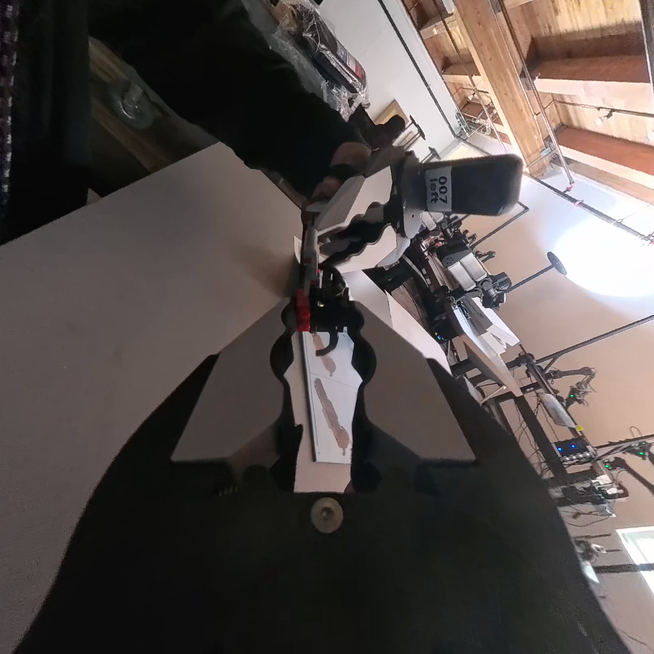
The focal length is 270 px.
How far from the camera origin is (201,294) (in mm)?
270

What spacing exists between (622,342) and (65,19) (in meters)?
4.525

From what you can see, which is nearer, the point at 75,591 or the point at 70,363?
the point at 75,591

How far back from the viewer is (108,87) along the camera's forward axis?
155.3 cm

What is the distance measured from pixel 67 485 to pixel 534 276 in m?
5.087

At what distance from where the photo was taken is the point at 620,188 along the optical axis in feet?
12.884

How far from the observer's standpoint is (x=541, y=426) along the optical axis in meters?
2.834

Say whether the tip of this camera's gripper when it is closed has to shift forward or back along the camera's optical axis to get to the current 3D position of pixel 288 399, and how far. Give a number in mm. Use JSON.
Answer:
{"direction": "back", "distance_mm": 73}

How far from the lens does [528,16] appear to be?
385.2 cm

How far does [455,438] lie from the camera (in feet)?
0.227

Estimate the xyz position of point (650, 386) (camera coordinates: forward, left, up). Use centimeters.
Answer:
(274.4, -323.8, -59.1)

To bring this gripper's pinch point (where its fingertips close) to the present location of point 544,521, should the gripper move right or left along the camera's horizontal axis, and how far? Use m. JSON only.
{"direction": "right", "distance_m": 0.044}

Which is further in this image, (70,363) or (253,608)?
(70,363)

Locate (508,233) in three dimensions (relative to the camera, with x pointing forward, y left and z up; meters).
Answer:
(4.983, -3.294, 1.704)

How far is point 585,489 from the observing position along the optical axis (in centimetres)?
219.0

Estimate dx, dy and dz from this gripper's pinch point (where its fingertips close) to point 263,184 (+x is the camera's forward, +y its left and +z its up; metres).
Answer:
(0.358, 0.117, 0.251)

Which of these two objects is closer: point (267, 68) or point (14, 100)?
point (14, 100)

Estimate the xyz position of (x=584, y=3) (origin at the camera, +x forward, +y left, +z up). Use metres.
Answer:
(3.110, -2.917, 3.666)

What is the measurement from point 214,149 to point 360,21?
6.781 meters

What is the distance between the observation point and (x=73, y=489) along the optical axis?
142 mm

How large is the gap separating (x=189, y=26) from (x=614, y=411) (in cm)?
420.8

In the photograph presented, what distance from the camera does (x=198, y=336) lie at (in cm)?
24.2

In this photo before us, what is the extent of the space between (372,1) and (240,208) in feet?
22.792

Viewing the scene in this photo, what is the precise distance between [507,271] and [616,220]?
137.3 centimetres

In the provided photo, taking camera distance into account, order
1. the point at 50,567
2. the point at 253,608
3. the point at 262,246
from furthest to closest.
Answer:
the point at 262,246
the point at 50,567
the point at 253,608

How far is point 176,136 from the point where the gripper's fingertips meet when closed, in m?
2.404

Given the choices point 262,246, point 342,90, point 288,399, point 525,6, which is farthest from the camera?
point 525,6
